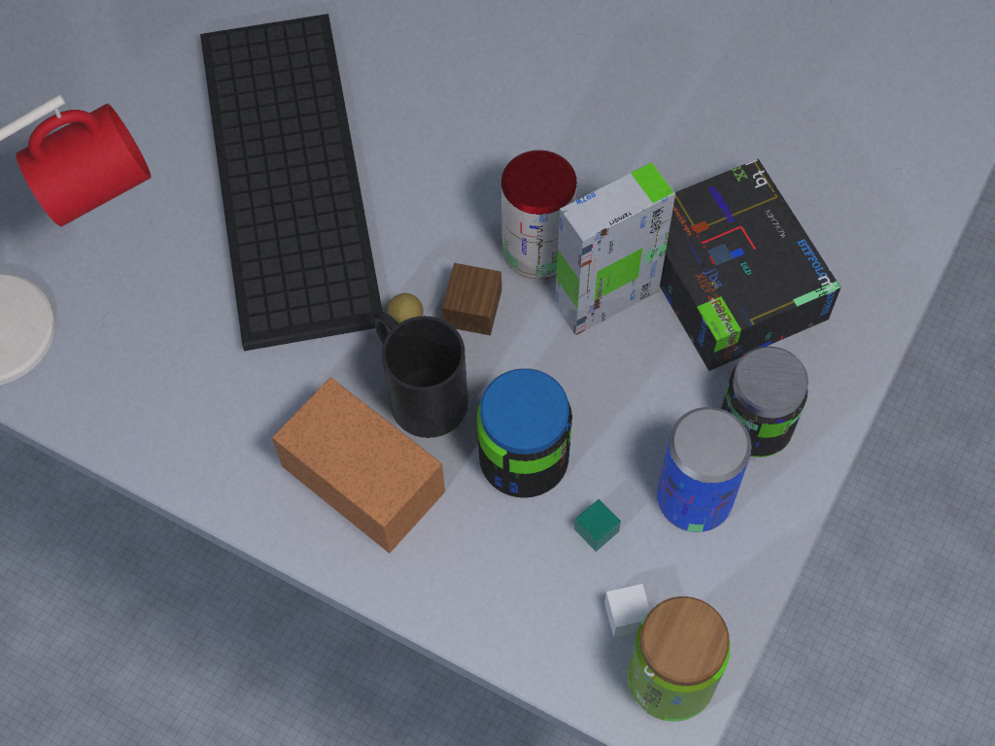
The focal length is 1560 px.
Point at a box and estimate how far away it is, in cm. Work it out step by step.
Pixel: (360, 464)
Endpoints: (296, 412), (424, 515)
Apparent span = √((424 − 296)² + (515 − 412)²) = 164 px
True span ≈ 13.9 cm
Distance from the camera = focal length × true span / apparent span = 1560 × 13.9 / 164 = 132.2 cm
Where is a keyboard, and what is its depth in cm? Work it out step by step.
Pixel: (289, 184)
Endpoints: (221, 192), (357, 171)
Apparent span = √((357 − 221)² + (192 − 171)²) = 138 px
True span ≈ 13.0 cm
Distance from the camera = focal length × true span / apparent span = 1560 × 13.0 / 138 = 147.0 cm
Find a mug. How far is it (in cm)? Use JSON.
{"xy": [424, 364], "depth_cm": 139.8}
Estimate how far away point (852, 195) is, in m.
1.485
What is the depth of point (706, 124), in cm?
152.2
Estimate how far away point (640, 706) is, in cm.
126.4
